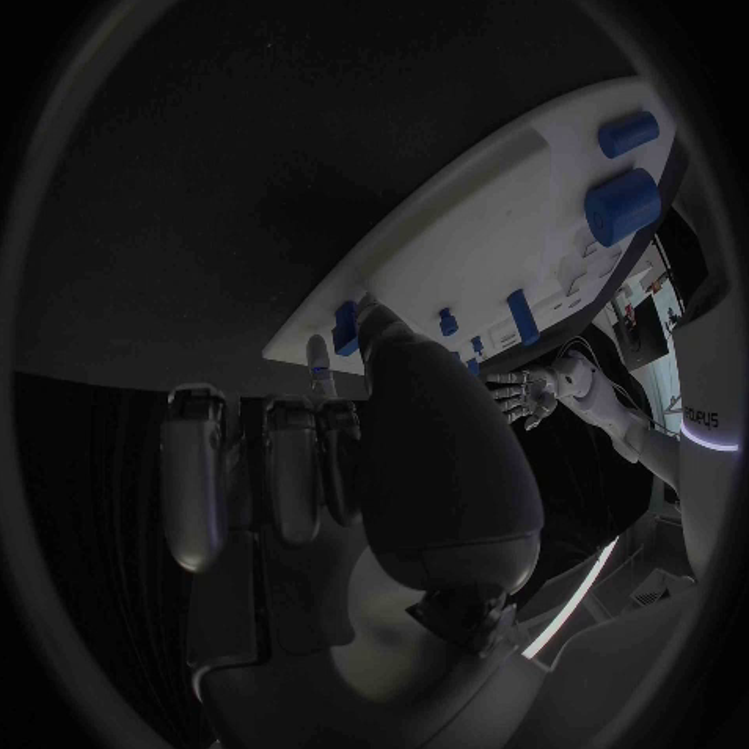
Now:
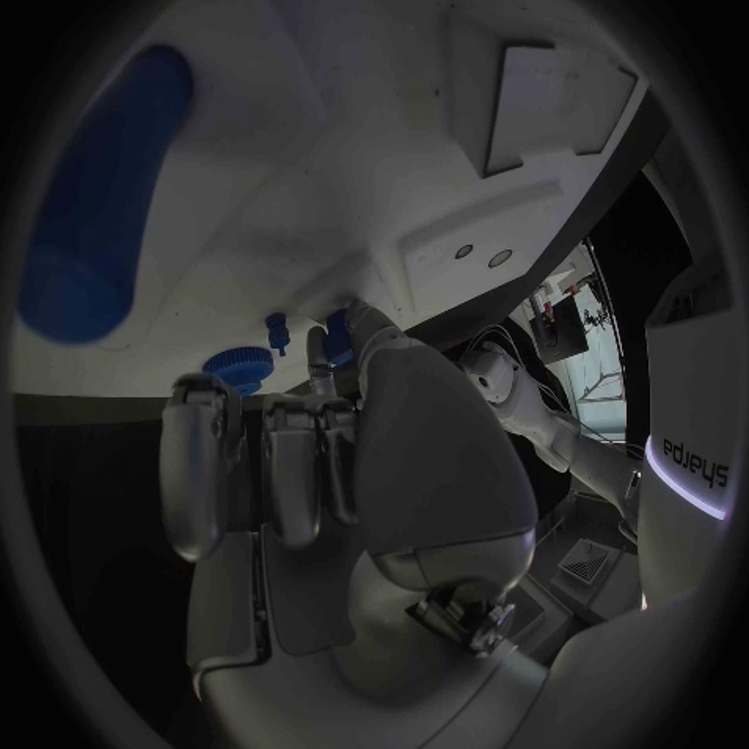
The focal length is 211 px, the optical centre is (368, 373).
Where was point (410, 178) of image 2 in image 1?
[541, 290]
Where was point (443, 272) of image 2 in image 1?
[547, 314]
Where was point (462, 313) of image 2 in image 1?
[553, 329]
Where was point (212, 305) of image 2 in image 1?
[466, 333]
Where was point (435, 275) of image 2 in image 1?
[543, 316]
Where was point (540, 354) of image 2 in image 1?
[624, 360]
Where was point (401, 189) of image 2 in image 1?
[538, 294]
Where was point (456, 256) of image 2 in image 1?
[553, 308]
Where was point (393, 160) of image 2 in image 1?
[538, 289]
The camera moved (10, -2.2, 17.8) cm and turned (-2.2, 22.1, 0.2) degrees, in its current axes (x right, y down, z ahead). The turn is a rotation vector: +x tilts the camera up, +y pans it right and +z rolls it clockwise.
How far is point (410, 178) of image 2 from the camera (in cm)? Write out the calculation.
Match in image 1: (541, 290)
Lens distortion: too large to triangulate
Depth ≈ 7.2 cm
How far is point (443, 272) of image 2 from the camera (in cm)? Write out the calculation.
Match in image 1: (547, 314)
Lens distortion: too large to triangulate
Depth ≈ 14.3 cm
